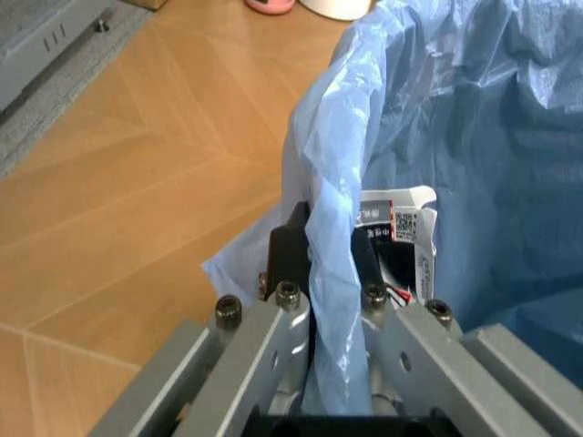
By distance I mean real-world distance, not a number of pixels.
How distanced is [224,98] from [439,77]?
0.732 m

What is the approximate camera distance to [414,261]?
0.177 metres

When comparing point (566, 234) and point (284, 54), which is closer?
point (566, 234)

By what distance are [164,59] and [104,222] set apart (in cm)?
46.5

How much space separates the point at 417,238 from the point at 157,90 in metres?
0.800

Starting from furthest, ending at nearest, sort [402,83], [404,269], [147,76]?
[147,76] > [404,269] > [402,83]

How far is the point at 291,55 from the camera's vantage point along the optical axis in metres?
0.985

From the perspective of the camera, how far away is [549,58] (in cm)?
14.2

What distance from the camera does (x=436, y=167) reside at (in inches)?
7.21

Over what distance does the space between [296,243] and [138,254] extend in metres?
0.525

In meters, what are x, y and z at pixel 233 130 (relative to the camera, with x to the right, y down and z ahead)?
(-0.147, -0.173, 0.755)

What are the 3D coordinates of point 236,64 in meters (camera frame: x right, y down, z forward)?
(-0.168, -0.362, 0.908)

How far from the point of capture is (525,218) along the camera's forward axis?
17.8 centimetres

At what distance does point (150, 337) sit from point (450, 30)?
0.502 meters

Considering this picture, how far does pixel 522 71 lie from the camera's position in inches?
5.82

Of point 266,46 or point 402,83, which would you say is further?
point 266,46

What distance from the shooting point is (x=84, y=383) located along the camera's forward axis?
16.98 inches

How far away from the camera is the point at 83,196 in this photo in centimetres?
58.7

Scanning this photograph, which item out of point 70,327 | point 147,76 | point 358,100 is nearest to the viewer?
point 358,100

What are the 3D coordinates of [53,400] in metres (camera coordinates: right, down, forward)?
(-0.339, 0.191, 0.416)

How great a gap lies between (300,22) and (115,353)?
1.023 metres

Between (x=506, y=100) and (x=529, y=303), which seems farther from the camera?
(x=529, y=303)

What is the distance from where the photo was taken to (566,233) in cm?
16.6
